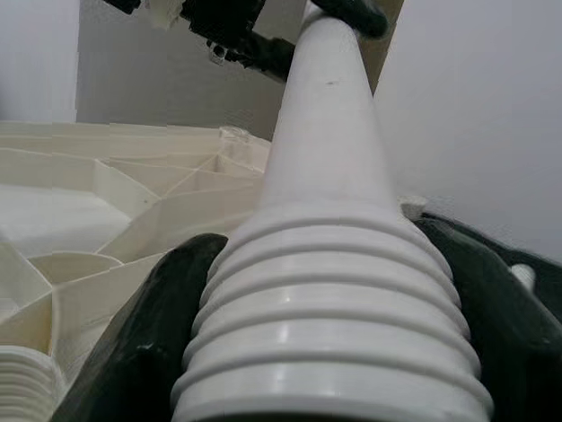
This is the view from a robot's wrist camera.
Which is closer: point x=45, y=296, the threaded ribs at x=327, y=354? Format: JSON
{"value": "threaded ribs at x=327, y=354"}

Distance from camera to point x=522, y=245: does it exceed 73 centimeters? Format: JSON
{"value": false}

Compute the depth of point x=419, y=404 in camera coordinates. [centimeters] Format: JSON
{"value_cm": 5.4}

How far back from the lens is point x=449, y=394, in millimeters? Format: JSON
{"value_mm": 57}

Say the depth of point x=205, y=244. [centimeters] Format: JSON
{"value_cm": 7.8}

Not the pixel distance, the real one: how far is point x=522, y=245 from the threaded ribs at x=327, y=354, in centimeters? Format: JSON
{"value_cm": 53.9}

